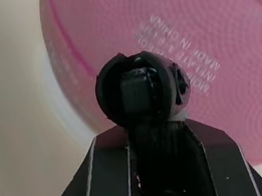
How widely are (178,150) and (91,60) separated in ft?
0.245

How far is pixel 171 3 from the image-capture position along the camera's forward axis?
136 millimetres

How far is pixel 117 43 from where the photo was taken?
0.144 meters

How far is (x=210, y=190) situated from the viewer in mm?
67

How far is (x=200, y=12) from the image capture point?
13.4 centimetres

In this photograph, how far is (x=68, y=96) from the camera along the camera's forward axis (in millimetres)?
174

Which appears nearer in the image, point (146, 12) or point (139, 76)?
point (139, 76)

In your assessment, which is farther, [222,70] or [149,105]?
[222,70]

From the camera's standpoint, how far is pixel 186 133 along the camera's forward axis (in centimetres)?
8.8

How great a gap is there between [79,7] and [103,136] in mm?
77

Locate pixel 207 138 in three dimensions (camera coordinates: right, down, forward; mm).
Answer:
(16, 9, 81)

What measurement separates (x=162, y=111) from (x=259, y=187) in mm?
27

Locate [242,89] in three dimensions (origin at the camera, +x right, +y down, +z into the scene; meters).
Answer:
(0.041, -0.003, 0.143)

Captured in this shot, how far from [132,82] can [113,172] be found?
21mm

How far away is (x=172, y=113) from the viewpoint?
0.284 feet

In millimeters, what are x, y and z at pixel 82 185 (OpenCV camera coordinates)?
(-9, 16, 70)

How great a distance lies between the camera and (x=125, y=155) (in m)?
0.078

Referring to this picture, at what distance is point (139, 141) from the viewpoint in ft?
0.282

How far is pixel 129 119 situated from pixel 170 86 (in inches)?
0.46

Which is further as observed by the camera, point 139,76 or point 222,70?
point 222,70
